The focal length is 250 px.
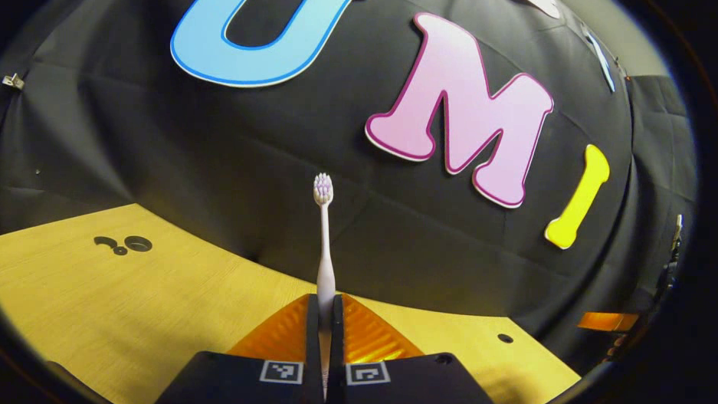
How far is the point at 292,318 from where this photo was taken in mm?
101

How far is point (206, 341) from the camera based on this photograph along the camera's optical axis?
7.86 inches

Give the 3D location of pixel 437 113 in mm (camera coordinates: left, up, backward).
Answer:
(-131, 160, -362)

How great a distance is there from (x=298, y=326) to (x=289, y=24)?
0.436m

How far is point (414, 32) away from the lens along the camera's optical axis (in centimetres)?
31.3

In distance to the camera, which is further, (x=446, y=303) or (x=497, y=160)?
(x=446, y=303)

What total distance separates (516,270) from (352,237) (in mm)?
430

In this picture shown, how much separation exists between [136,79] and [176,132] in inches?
6.72

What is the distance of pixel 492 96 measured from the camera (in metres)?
0.360

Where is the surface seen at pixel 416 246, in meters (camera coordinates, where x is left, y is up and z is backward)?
(-0.108, -0.094, -0.444)

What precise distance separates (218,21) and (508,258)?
798mm

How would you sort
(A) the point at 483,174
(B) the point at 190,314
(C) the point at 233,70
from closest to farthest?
1. (B) the point at 190,314
2. (C) the point at 233,70
3. (A) the point at 483,174

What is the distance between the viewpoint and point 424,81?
342mm

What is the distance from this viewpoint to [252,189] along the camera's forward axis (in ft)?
1.265

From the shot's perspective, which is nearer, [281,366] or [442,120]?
[281,366]

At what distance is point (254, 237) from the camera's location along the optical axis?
0.421m

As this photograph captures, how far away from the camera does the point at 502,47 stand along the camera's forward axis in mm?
330
